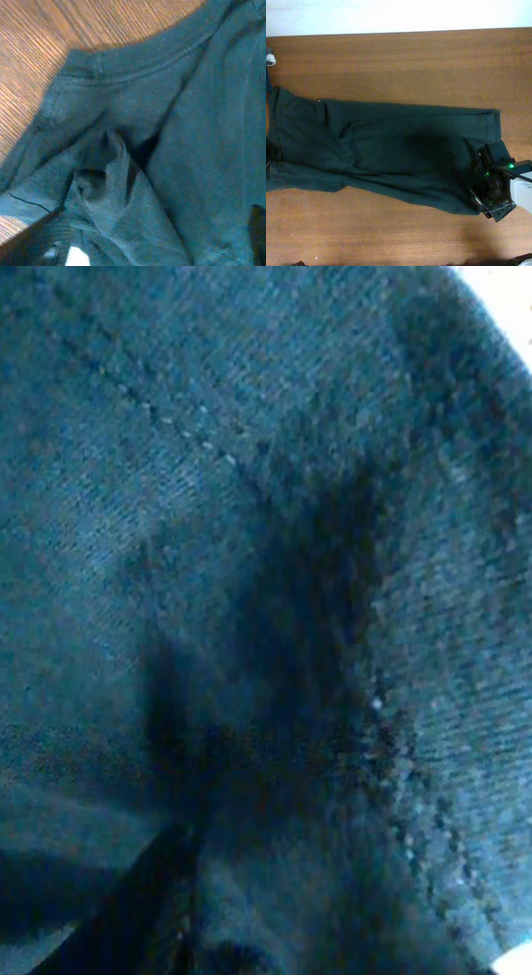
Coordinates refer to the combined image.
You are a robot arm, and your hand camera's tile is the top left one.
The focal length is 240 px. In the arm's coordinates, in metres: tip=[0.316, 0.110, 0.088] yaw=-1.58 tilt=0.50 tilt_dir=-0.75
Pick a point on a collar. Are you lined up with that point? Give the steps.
Collar: pixel (146, 63)
Going straight down, the gripper lands at: (118, 168)
Error right in the picture ≈ 0.023 m
Error up in the picture ≈ 0.079 m
Picture right, in the arm's axes = (cos(yaw), sin(yaw)) = (cos(-1.58), sin(-1.58)) = (-0.009, -1.000)
Picture up, in the arm's axes = (-sin(yaw), cos(yaw)) = (1.000, -0.009)
Move = error right × picture right + error up × picture up = 0.023 × (-0.009, -1.000) + 0.079 × (1.000, -0.009) = (0.079, -0.024) m
Target = tip + move = (0.316, 0.110) + (0.079, -0.024) = (0.395, 0.086) m
Distance to move = √(0.079² + (-0.024)²) = 0.083 m
Lined up (within 0.02 m)? 0.083 ≥ 0.02, so no
